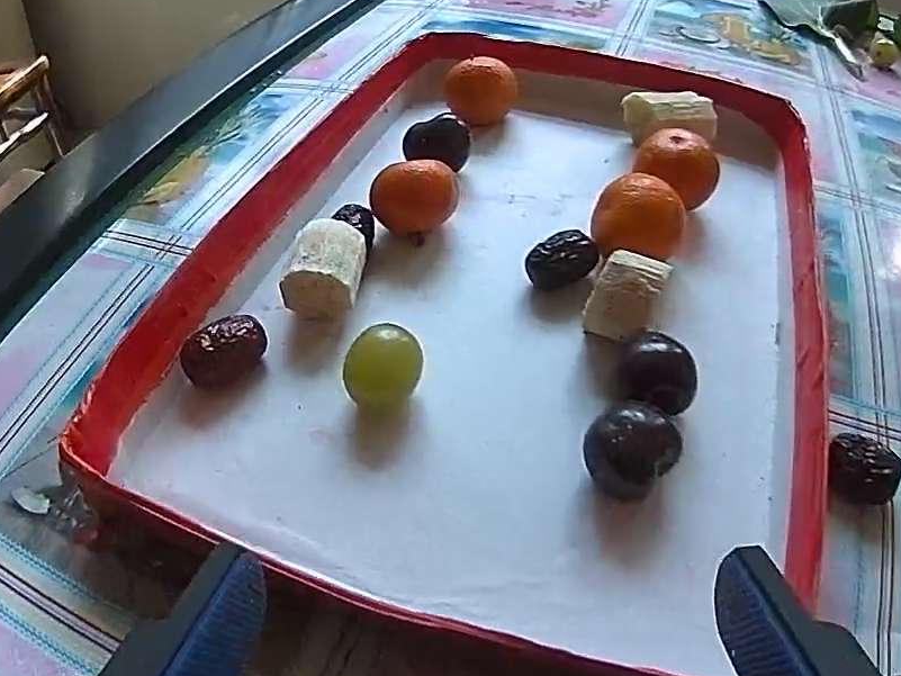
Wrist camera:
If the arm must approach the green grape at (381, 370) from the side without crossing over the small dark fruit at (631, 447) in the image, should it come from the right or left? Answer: left
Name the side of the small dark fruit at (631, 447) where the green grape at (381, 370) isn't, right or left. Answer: right
